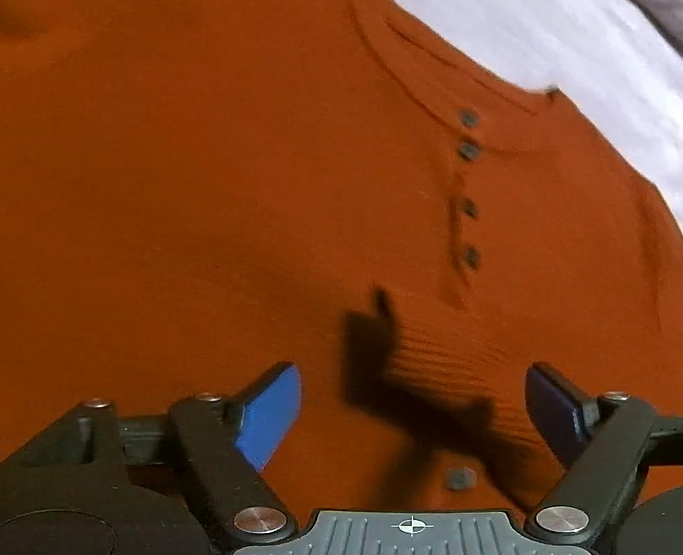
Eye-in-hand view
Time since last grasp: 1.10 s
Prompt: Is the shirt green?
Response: No, the shirt is rusty orange, not green.

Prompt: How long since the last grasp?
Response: The last grasp was 1.10 s ago.

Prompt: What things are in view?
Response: A buttoned garment, pale fabric, gripper fingers

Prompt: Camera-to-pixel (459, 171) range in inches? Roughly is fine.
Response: 9

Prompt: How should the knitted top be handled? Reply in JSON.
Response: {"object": "knitted top", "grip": "gently pinch a fold of fabric", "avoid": "pulling hard or snagging the knit"}

